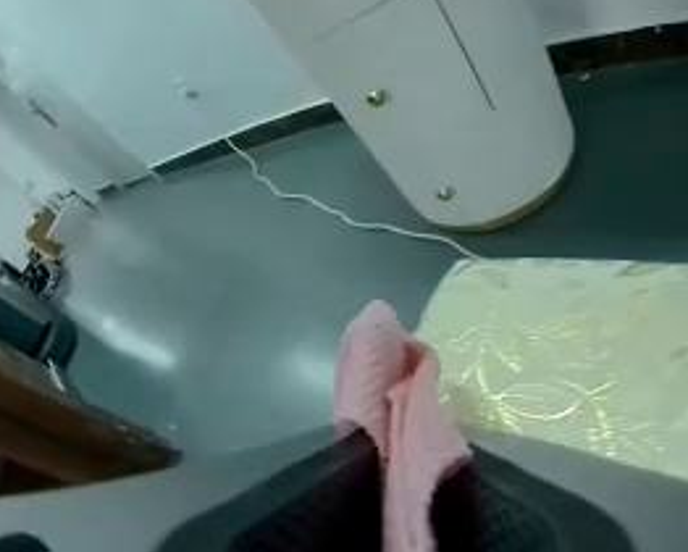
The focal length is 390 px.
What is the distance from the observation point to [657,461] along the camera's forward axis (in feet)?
0.347

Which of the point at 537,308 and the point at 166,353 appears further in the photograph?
the point at 166,353

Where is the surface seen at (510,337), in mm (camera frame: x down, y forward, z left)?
(29, 168, -75)

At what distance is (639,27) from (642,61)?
0.301ft

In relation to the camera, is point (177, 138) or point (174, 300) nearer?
point (174, 300)

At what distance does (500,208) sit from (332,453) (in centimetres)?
68.1

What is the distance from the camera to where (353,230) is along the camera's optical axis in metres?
1.029

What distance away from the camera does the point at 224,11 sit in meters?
1.210

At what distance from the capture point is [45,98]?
256.9cm

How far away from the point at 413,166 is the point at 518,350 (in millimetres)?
542

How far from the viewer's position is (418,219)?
89.0 cm

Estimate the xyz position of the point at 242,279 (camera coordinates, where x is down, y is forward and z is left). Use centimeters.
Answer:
(1.5, 124.5, 31.9)

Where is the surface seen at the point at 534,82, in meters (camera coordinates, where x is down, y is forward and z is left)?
(-0.314, 0.548, -0.309)

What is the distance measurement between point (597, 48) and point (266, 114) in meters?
1.326

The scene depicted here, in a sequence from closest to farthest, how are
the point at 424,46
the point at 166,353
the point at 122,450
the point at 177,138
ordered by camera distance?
1. the point at 424,46
2. the point at 122,450
3. the point at 166,353
4. the point at 177,138

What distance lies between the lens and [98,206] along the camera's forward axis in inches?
154.62

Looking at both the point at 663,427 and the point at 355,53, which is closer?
the point at 663,427

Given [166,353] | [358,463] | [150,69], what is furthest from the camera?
[150,69]

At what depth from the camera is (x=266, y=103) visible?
5.158 feet

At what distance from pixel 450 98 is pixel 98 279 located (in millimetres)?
2515

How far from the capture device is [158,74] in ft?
5.593

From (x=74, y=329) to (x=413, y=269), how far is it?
2.025m

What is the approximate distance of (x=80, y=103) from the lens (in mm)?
2363
